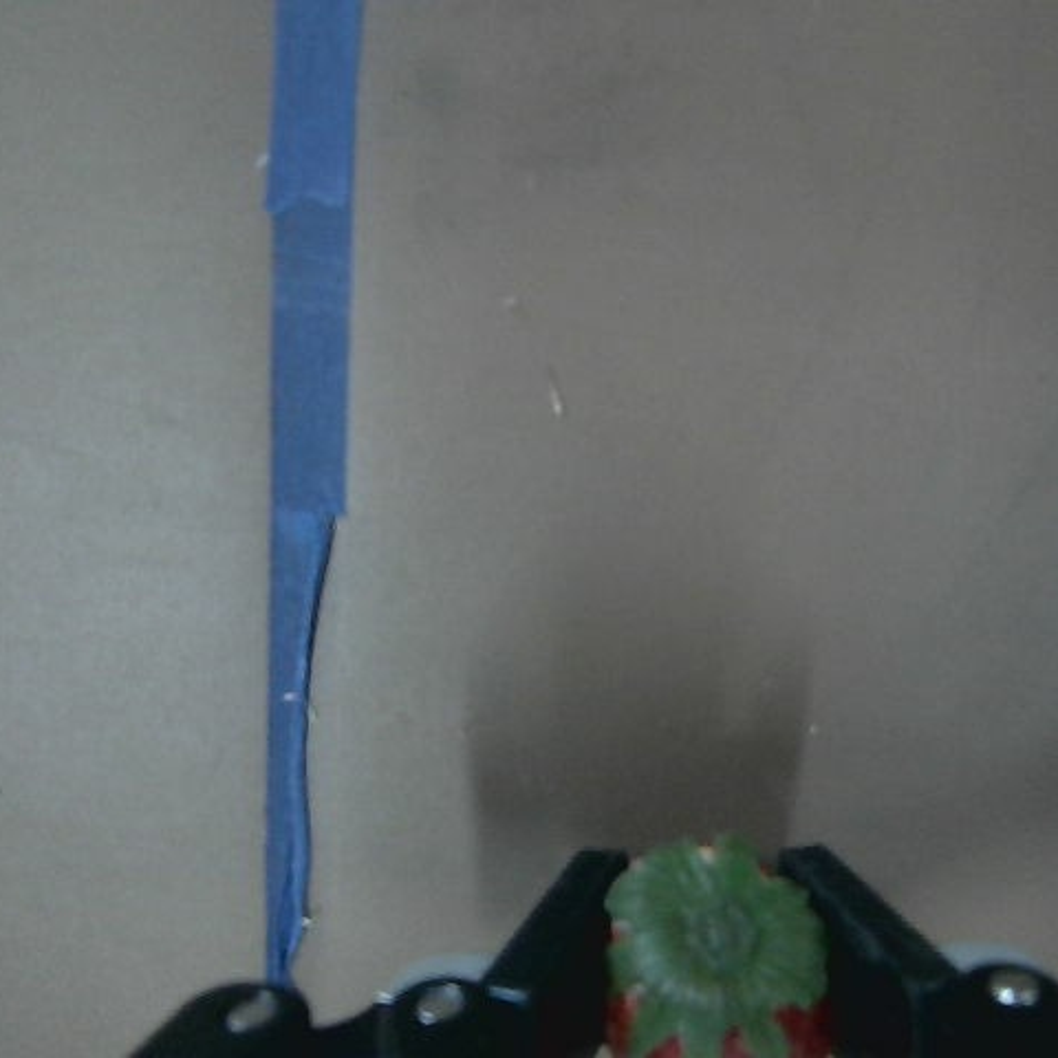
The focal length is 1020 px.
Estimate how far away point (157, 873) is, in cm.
15.2
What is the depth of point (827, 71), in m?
0.128
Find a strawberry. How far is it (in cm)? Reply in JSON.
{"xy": [715, 942], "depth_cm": 12.8}
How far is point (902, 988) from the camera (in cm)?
11.0
